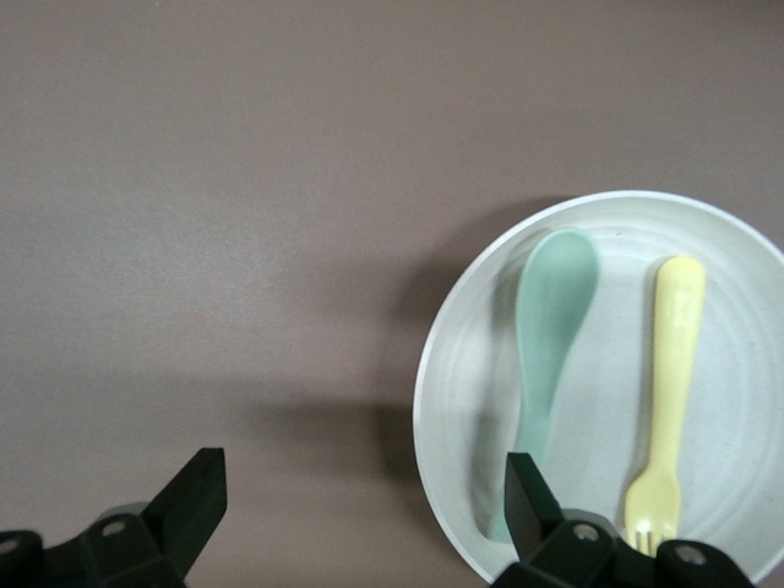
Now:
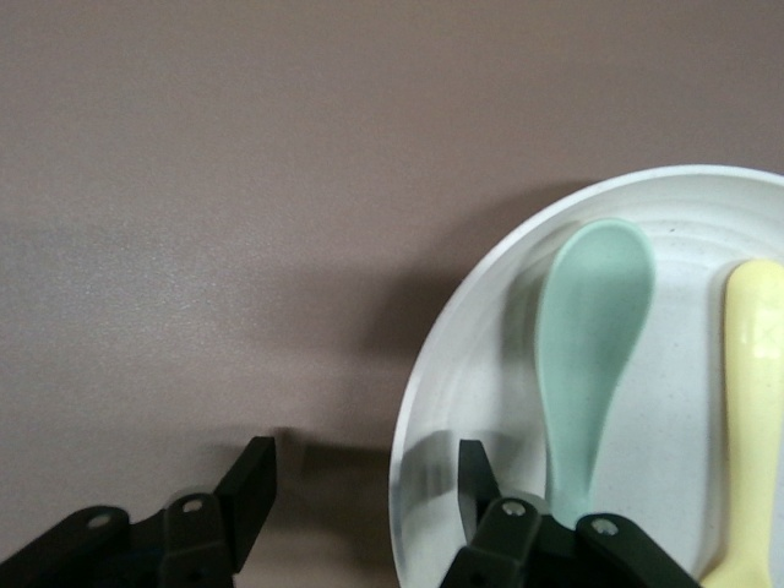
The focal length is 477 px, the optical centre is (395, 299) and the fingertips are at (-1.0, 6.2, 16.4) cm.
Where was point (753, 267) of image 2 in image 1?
[676, 262]
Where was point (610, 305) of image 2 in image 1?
[569, 289]
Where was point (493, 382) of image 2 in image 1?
[485, 342]
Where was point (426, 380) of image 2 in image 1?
[438, 340]
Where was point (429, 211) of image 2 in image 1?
[442, 217]
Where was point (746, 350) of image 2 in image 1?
[668, 322]
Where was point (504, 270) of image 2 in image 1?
[495, 262]
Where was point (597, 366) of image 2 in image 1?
[559, 333]
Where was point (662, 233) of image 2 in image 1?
[611, 236]
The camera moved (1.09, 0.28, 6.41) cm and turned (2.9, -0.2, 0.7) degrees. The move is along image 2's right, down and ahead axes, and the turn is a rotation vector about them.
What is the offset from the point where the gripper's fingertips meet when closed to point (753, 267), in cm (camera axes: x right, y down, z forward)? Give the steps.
In image 1: (676, 262)
Lens distortion: small
Without the rotation = (676, 262) rotated by (-2.9, 0.2, -0.7) degrees = (677, 283)
Disparity in x = 677 - 753 = -76 px
Pixels from centre = 677 - 395 = 282 px
Depth = (focal length * move right - pixels from centre * move ahead) / disparity = (477 * 1.09 - 282 * 6.41) / (-76) = (519.93 - 1807.62) / (-76) = -1287.69 / (-76) = 16.9 cm
Right of the camera = (x - centre x) * depth / focal length = (753 - 395) * 16.9 / 477 = 12.7 cm
Down from the camera = (y - centre y) * depth / focal length = (267 - 299) * 16.9 / 477 = -1.1 cm
Offset = (right, down, depth) - fingertips = (12.7, -1.1, 16.9) - (-1.0, 6.2, 16.4) = (13.7, -7.3, 0.5) cm
If I closed now, would that point be between the fingertips? no
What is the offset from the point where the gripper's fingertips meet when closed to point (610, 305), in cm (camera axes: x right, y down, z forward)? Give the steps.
In image 1: (569, 289)
Lens distortion: small
Without the rotation = (569, 289) rotated by (-2.9, 0.2, -0.7) degrees = (571, 311)
Disparity in x = 571 - 610 = -39 px
Pixels from centre = 571 - 395 = 176 px
Depth = (focal length * move right - pixels from centre * move ahead) / disparity = (477 * 1.09 - 176 * 6.41) / (-39) = (519.93 - 1128.16) / (-39) = -608.23 / (-39) = 15.6 cm
Right of the camera = (x - centre x) * depth / focal length = (610 - 395) * 15.6 / 477 = 7.0 cm
Down from the camera = (y - centre y) * depth / focal length = (305 - 299) * 15.6 / 477 = 0.2 cm
Offset = (right, down, depth) - fingertips = (7.0, 0.2, 15.6) - (-1.0, 6.2, 16.4) = (8.0, -6.0, -0.8) cm
If I closed now, would that point be between the fingertips? no
